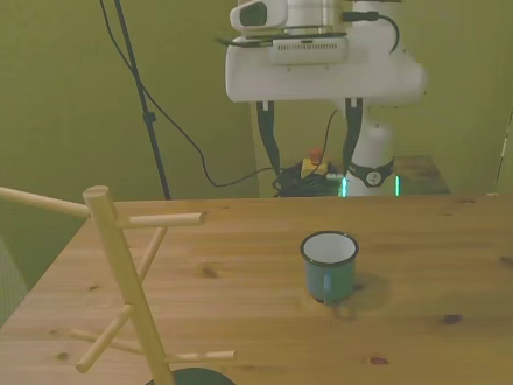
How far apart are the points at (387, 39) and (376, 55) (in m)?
0.022
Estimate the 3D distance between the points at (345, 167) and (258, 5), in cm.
21.1
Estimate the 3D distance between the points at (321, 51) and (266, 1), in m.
0.081
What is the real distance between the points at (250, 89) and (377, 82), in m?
0.150
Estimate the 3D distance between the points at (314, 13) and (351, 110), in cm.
11.9
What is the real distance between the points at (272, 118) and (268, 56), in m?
0.071
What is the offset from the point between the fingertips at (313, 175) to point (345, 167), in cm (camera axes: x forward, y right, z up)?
-1.5, 4.1, 0.9
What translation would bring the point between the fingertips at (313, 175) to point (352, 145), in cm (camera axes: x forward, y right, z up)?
-2.5, 4.9, 3.5
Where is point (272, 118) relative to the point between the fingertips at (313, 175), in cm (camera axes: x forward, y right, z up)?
-3.7, -5.1, 6.5
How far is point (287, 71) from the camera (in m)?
0.535
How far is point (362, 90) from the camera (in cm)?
54.2
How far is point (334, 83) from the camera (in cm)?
53.9
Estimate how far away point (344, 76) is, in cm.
53.7
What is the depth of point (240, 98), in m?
0.545
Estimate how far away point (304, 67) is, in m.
0.533
